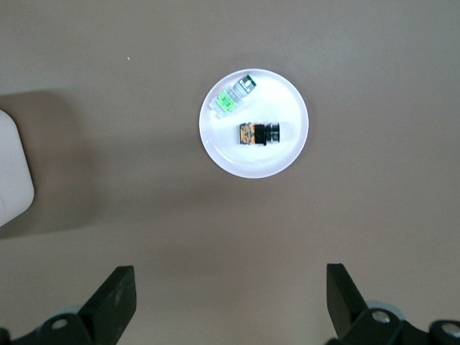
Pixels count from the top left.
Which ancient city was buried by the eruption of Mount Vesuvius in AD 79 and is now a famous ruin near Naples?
The city was Pompeii.
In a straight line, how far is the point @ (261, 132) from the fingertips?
15.1 inches
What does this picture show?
A round white plate holding two small bottle-like items sits on a plain grey-brown surface, with dark gripper fingers at the bottom of the view.
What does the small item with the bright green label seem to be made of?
Clear plastic or glass
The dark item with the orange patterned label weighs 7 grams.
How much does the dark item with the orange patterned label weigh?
7 grams
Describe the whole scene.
The camera looks down on a smooth grey-brown surface with a round white dish on it, and in the dish are a clear item with a green label and a dark item with an orange patterned label. Part of a white rounded object casts a shadow at the left edge. Two black gripper fingers reach in from the bottom corners.
